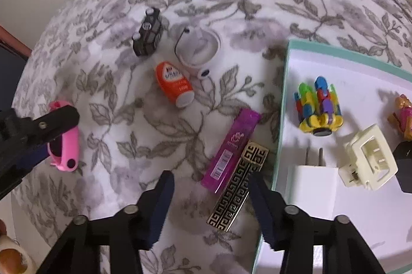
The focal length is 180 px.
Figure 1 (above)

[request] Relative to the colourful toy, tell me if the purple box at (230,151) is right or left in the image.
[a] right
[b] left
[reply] b
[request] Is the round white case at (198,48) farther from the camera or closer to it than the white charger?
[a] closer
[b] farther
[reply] b
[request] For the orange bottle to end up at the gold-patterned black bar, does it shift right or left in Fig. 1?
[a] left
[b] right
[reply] b
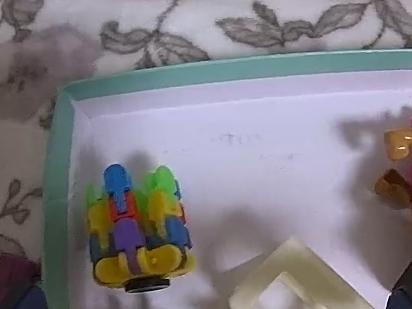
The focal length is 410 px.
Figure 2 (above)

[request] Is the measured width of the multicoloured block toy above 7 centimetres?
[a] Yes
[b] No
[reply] b
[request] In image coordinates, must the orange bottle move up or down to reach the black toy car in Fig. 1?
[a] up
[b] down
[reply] a
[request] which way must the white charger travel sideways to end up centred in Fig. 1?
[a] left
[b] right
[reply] a
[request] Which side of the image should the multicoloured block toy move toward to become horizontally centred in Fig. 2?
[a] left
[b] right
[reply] b
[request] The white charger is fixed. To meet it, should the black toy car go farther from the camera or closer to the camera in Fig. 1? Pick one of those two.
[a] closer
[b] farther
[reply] a
